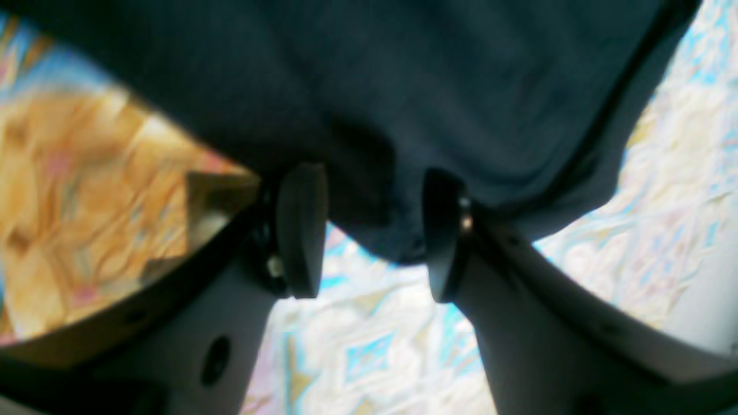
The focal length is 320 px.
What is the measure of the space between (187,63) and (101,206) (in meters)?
0.06

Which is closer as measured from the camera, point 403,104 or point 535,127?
point 403,104

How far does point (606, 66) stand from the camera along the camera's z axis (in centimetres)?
17.8

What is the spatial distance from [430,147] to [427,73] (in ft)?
0.11

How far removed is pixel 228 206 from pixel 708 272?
454mm

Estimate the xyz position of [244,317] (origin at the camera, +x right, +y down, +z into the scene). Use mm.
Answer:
(-31, 28, 80)

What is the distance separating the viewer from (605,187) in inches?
7.77

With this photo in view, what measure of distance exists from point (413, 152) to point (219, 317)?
106 mm

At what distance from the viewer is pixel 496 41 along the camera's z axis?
5.76 inches

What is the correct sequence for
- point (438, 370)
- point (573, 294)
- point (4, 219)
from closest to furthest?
point (573, 294)
point (4, 219)
point (438, 370)

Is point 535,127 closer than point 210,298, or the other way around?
point 210,298

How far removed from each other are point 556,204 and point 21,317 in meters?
0.25

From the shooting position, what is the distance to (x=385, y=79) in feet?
0.43

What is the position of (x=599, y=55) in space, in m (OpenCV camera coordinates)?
(0.127, -0.085, 0.173)

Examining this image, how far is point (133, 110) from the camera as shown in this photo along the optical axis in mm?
102

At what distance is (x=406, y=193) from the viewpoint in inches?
5.92

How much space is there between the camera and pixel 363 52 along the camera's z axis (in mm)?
125

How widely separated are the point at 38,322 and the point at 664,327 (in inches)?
18.25

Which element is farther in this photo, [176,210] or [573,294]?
[176,210]

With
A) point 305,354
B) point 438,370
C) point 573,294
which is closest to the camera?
point 573,294

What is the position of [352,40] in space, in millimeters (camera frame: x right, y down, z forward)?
(-6, -65, 122)

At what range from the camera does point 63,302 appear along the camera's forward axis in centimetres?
11.0

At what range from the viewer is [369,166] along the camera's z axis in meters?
0.14
